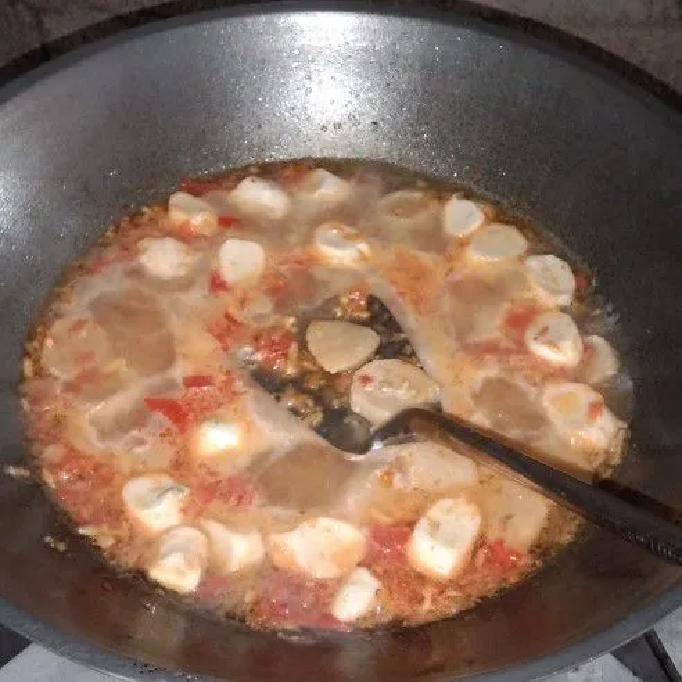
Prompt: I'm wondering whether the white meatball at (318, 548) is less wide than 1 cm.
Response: no

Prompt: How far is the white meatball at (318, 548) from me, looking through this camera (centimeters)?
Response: 54.8 cm

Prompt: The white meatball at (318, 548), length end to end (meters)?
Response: 0.038 m

